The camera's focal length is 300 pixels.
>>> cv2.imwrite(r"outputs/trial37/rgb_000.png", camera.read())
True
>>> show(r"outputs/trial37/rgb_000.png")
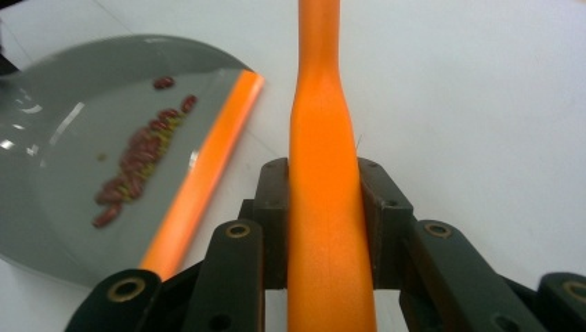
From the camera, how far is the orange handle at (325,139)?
10.1 centimeters

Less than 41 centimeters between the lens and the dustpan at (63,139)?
Yes

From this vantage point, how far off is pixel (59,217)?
19.2 centimeters

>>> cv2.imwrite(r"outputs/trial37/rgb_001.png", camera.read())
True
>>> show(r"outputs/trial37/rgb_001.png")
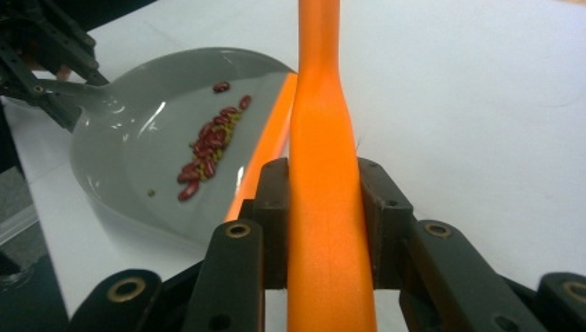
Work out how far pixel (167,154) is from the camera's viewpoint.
25.4 centimeters

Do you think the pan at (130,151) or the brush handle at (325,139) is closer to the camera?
The brush handle

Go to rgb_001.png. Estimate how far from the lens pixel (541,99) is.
23.2 centimeters

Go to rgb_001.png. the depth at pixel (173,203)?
22.3 centimeters

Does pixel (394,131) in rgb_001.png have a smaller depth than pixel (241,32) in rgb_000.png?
Yes

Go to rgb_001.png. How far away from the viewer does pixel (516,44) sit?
27.6 centimeters

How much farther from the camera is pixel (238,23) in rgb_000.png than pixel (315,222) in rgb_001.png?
20.6 centimeters

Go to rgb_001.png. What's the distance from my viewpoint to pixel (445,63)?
27.6 centimeters

